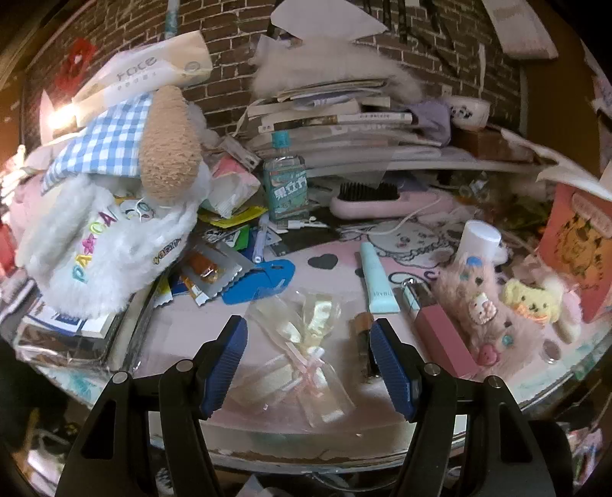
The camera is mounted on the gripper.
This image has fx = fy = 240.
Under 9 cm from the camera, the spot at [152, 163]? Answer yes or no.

no

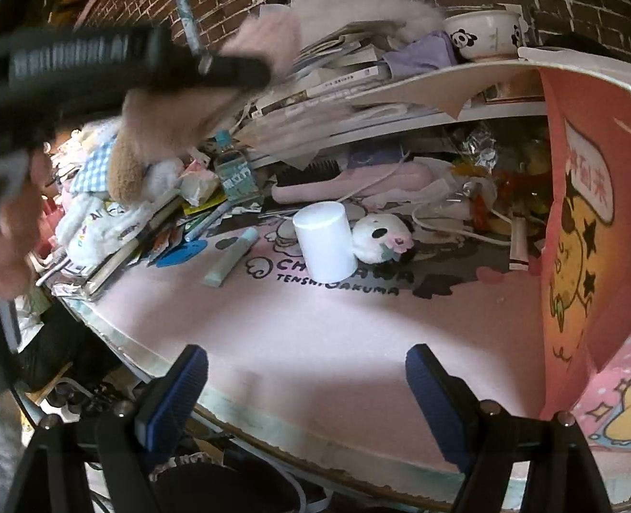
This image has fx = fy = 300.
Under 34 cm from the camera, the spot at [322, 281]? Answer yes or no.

yes

